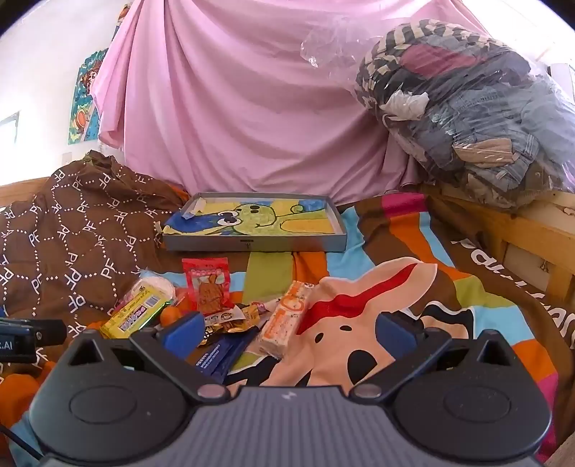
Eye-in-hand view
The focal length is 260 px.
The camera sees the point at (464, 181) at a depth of 0.43 m.
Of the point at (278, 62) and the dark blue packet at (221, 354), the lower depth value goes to the dark blue packet at (221, 354).
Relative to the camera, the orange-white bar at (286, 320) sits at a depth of 0.32 m.
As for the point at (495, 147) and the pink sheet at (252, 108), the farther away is the pink sheet at (252, 108).
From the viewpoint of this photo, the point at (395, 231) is 0.47 m away.
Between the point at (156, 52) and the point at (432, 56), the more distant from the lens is the point at (156, 52).
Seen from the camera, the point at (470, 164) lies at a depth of 0.38 m.
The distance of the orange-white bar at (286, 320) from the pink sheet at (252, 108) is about 0.58 m.
